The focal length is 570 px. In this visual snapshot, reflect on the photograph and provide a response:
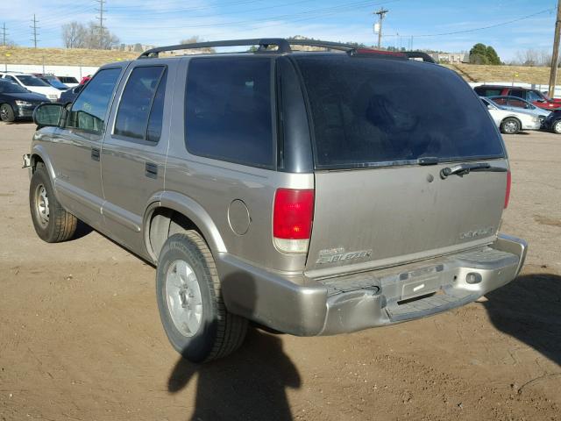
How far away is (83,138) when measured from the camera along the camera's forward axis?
4965mm

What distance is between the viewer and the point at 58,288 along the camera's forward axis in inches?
194

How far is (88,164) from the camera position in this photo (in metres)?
4.89

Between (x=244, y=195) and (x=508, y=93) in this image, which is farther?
(x=508, y=93)

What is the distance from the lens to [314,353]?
12.8ft

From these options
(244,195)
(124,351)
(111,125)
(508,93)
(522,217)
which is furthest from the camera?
(508,93)

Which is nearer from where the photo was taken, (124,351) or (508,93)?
(124,351)

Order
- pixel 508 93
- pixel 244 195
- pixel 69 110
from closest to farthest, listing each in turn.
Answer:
pixel 244 195
pixel 69 110
pixel 508 93

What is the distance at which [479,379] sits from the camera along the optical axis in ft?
11.9

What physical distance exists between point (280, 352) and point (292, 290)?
1.14 m

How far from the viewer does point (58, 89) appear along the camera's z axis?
27359 mm

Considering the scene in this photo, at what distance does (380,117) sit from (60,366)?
2.53 metres

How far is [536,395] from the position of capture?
3.44 m

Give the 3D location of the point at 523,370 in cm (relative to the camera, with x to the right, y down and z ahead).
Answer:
(160, 105, 372)

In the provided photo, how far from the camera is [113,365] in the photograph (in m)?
3.66

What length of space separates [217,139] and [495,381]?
232 cm

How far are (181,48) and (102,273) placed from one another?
2.24 meters

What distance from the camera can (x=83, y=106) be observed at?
517cm

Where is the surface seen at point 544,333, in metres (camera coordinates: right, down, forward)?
(1.99, 0.93, 4.27)

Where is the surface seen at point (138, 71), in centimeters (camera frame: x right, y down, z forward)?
(-112, -109, 445)

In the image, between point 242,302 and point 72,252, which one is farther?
point 72,252

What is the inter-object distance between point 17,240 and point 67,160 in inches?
59.0

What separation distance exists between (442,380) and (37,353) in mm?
2658
